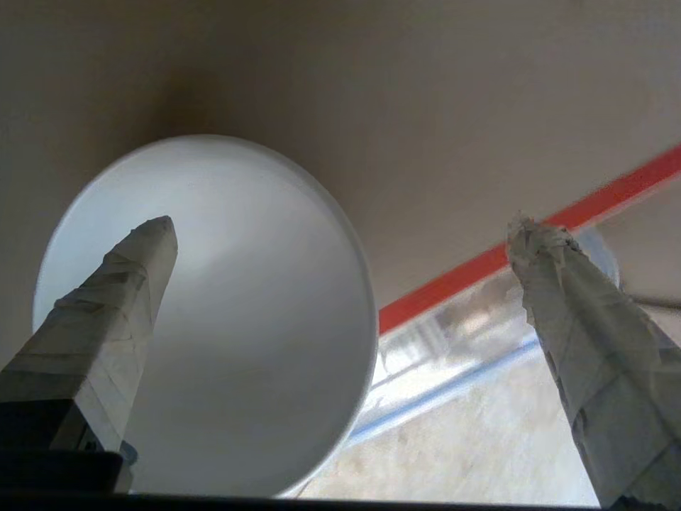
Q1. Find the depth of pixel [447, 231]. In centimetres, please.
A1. 19.4

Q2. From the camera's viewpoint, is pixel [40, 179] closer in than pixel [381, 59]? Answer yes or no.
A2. No.

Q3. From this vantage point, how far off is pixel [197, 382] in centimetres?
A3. 17.1

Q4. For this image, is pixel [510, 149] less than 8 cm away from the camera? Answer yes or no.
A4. No.

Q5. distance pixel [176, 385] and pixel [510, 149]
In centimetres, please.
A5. 16.3

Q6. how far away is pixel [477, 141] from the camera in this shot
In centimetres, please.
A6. 19.3

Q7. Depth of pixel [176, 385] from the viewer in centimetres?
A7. 17.0

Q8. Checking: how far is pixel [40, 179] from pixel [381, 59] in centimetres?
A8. 18.9

